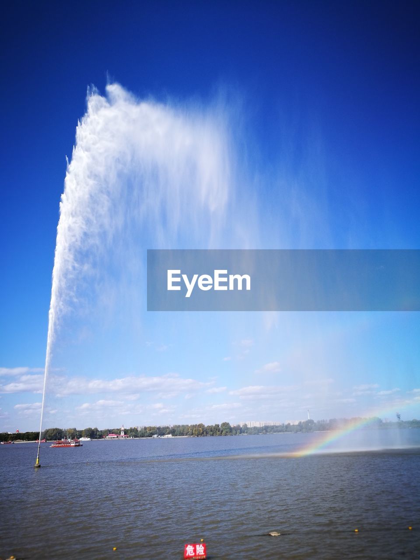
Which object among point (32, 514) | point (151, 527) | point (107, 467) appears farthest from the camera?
point (107, 467)

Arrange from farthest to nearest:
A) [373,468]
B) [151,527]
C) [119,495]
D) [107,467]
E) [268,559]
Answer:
[107,467], [373,468], [119,495], [151,527], [268,559]

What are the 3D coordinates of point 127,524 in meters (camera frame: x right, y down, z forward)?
(-6.91, 20.52, 30.06)

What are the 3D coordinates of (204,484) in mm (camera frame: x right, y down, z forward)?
(-697, 28263, 49656)

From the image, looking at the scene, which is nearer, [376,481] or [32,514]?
[32,514]

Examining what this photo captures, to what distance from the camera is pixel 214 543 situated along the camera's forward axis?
24.4m

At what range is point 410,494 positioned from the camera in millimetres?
37125

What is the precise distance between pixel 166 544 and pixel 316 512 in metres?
14.0

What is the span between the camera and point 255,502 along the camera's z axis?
1438 inches

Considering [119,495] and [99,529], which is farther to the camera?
[119,495]

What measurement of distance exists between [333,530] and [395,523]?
5127 millimetres

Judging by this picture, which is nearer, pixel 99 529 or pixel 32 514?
pixel 99 529

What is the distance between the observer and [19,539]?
1077 inches

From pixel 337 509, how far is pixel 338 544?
9.63m

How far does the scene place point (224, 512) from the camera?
32.7 meters

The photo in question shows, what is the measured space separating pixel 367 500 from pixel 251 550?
17.9m

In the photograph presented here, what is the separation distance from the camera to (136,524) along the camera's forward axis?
29.9 meters

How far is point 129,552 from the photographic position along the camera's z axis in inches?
922

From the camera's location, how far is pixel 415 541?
76.9ft

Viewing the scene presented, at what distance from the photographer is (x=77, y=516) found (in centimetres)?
3381

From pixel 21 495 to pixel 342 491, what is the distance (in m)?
40.2

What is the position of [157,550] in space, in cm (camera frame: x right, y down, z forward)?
(-343, 1775, 2352)

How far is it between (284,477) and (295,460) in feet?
86.3
